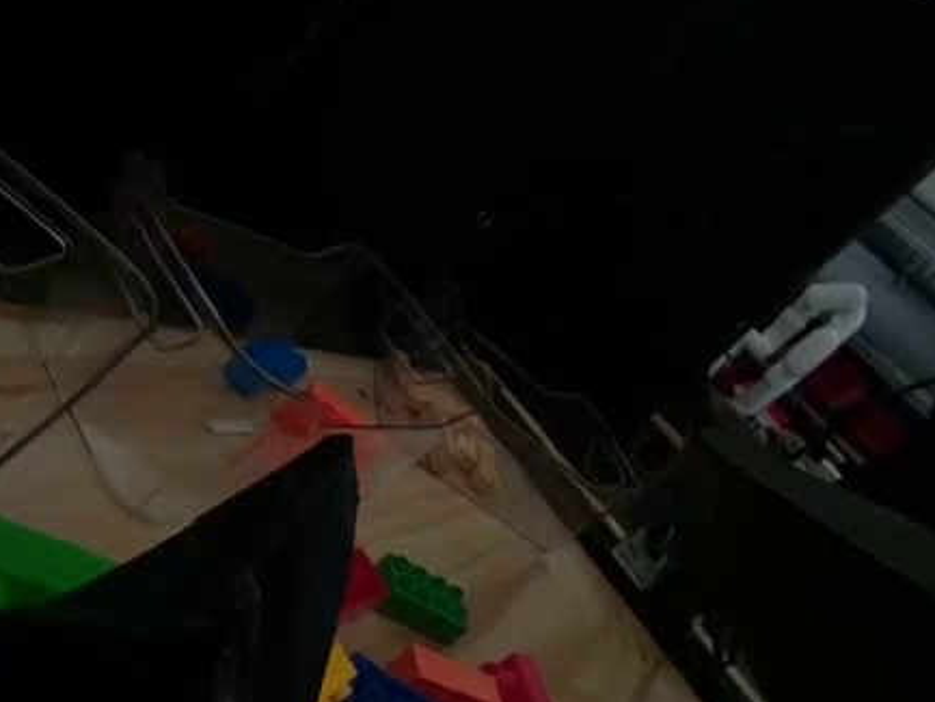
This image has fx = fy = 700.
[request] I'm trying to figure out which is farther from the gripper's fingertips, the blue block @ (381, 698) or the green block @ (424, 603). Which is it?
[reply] green block
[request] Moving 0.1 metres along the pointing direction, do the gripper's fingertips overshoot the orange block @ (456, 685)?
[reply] No
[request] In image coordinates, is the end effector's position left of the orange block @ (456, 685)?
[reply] No
